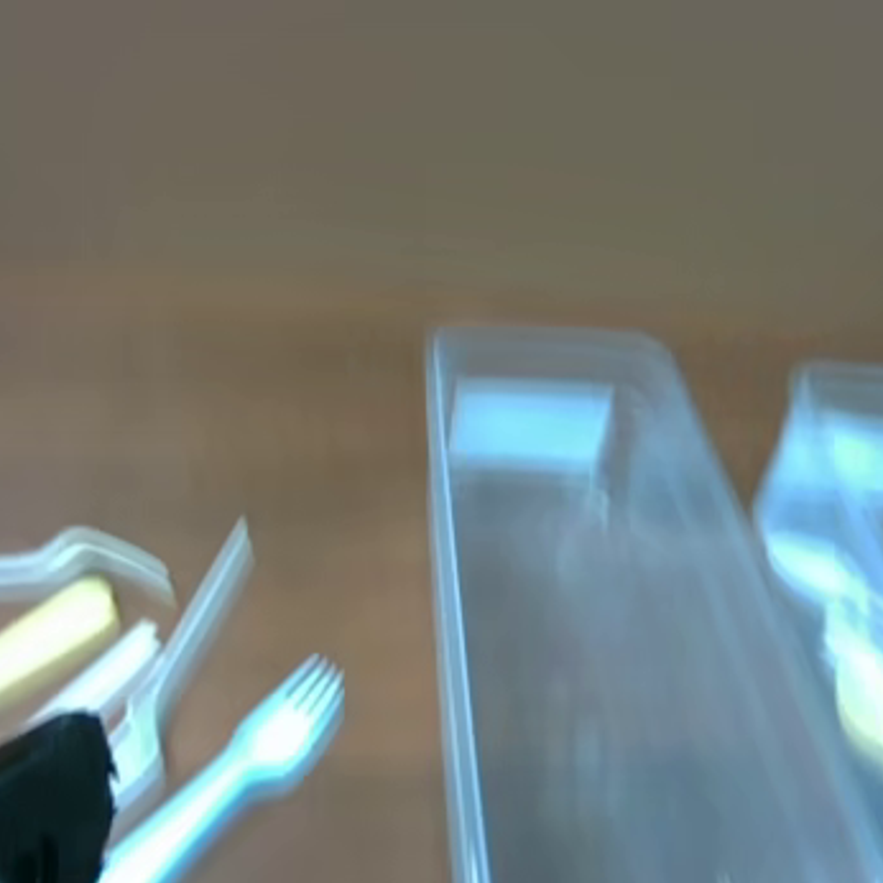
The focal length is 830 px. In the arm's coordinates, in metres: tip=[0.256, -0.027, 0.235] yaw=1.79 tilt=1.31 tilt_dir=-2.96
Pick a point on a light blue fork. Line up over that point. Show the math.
Light blue fork: pixel (261, 766)
Where the gripper would land: below the picture
Offset right in the picture ≈ -0.067 m
Offset up in the picture ≈ 0.131 m
Picture right, in the arm's axes = (cos(yaw), sin(yaw)) = (cos(1.79), sin(1.79)) = (-0.217, 0.976)
Picture up, in the arm's axes = (-sin(yaw), cos(yaw)) = (-0.976, -0.217)
Move = offset right * picture right + offset up * picture up = -0.067 * (-0.217, 0.976) + 0.131 * (-0.976, -0.217) = (-0.113, -0.094) m
Goal = tip + move = (0.256, -0.027) + (-0.113, -0.094) = (0.143, -0.121) m
Distance to move = sqrt((-0.113)^2 + (-0.094)^2) = 0.147 m
Lined up before moving (within 0.02 m)? 0.147 >= 0.02, so no
